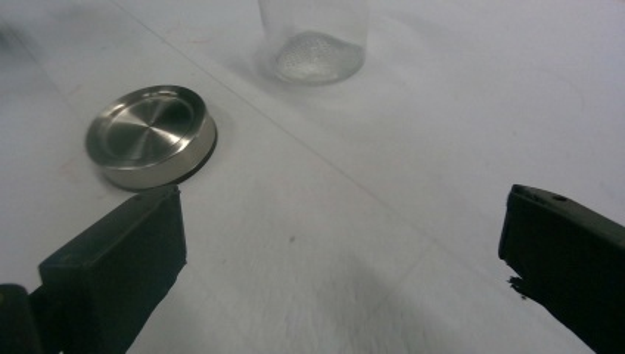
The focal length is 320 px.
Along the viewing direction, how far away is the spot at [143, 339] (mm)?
It's roughly 137 millimetres from the lens.
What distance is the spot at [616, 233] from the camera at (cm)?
That's 6.3 centimetres.
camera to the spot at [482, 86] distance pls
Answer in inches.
The depth is 8.7 inches.
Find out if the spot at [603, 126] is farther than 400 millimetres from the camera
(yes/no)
no
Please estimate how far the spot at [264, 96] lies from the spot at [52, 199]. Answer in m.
Best guess: 0.143 metres.
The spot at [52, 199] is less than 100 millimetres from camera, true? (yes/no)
no
